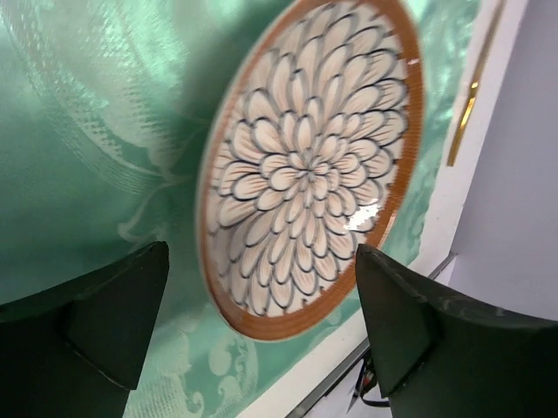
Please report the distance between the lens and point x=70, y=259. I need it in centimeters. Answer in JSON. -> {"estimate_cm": 13.4}
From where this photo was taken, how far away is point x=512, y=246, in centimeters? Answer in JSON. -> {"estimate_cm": 65.8}
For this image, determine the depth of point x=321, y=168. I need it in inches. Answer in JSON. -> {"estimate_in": 9.1}
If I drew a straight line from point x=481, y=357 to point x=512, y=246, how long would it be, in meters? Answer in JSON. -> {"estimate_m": 0.740}
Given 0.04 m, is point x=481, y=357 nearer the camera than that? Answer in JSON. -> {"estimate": false}
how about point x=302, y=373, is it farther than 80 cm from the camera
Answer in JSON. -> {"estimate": false}
